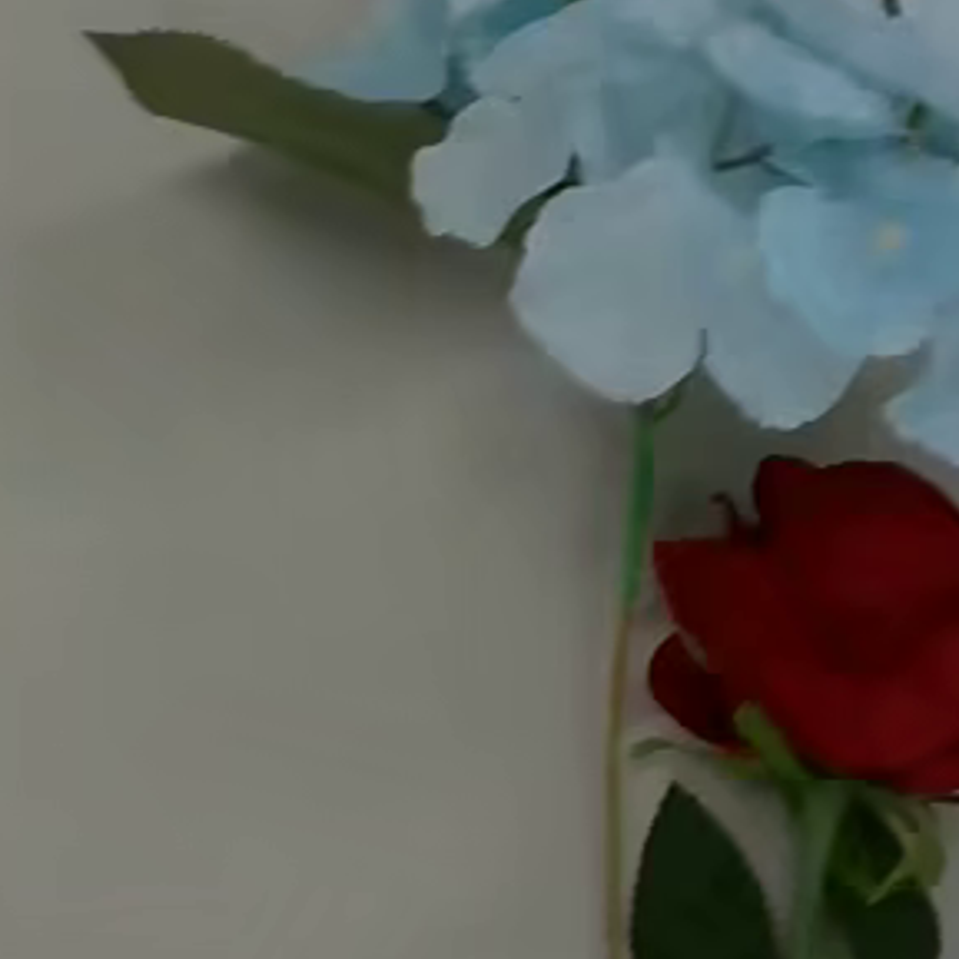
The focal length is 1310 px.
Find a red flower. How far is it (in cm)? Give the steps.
Pixel: (867, 612)
Edge pixels: (845, 776), (918, 476)
Span in pixels = √((918 − 845)² + (776 − 476)²) = 309 px
True span ≈ 6.0 cm
Distance from the camera = focal length × true span / span in pixels = 1310 × 6.0 / 309 = 25.4 cm
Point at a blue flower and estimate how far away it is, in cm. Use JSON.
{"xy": [738, 180], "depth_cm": 22.4}
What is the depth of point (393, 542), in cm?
30.0
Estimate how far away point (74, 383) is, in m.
0.30
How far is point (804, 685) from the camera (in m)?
0.24
